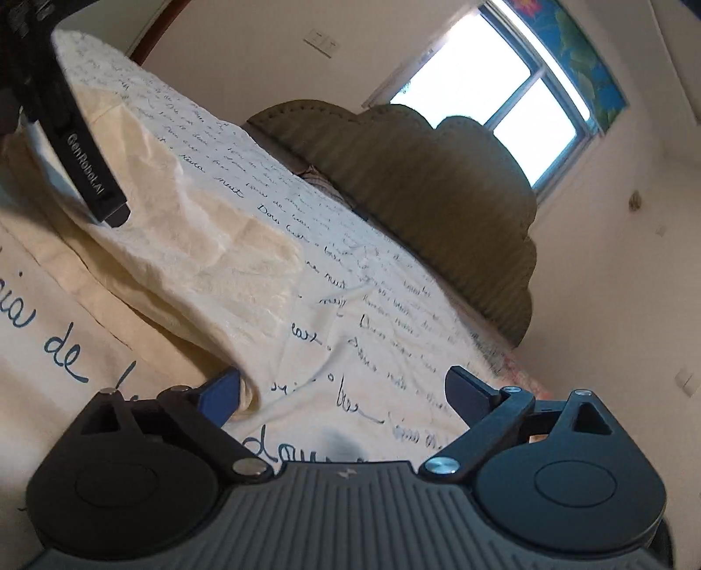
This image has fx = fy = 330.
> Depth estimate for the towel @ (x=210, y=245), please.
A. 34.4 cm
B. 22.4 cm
B
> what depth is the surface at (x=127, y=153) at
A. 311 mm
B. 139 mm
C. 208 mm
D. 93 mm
C
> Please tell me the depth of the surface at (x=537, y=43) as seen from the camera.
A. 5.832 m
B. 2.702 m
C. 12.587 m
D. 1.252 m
D
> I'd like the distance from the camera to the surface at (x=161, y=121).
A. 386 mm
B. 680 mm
A
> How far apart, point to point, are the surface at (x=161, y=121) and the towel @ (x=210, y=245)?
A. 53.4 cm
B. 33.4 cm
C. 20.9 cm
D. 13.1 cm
B
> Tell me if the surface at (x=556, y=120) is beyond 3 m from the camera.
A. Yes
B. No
B
